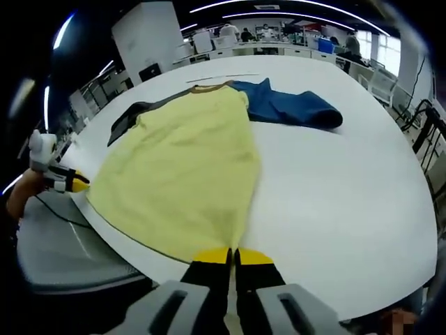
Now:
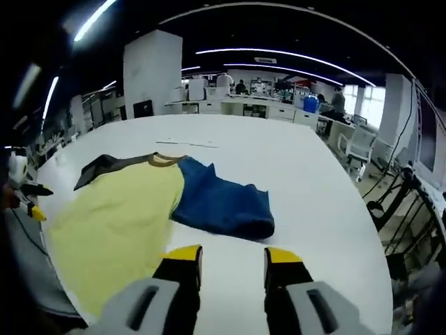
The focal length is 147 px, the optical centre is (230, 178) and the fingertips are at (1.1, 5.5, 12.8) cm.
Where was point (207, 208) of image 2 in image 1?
[278, 108]
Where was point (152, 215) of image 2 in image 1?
[224, 121]
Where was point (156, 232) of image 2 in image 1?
[238, 130]
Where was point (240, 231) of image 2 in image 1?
[314, 121]
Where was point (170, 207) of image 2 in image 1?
[243, 110]
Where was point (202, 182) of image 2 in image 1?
[263, 93]
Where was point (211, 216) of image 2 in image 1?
[286, 112]
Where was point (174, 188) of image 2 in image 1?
[238, 99]
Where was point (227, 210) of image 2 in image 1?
[297, 108]
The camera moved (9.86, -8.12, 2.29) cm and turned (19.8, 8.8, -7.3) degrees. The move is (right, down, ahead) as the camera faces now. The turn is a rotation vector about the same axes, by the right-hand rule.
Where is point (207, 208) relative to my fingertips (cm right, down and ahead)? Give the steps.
In image 1: (278, 108)
Lens distortion: too large to triangulate
Depth by eye ≈ 25.1 cm
Right of the camera = (x - centre x) · depth / focal length = (207 - 230) · 25.1 / 147 = -3.9 cm
Down from the camera = (y - centre y) · depth / focal length = (208 - 178) · 25.1 / 147 = 5.1 cm
From the fingertips = (right, down, depth) - fingertips = (-3.9, 5.1, 25.1) - (1.1, 5.5, 12.8) = (-5.0, -0.4, 12.3) cm
Is that point where the fingertips would close? no
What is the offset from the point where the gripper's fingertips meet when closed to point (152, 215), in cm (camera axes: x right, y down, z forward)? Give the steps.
In image 1: (224, 121)
Lens distortion: too large to triangulate
Depth by eye ≈ 22.9 cm
Right of the camera ≈ -13.7 cm
Down from the camera ≈ 6.5 cm
From the fingertips = (right, down, depth) - fingertips = (-13.7, 6.5, 22.9) - (1.1, 5.5, 12.8) = (-14.8, 1.0, 10.1) cm
Is that point where the fingertips would close? no
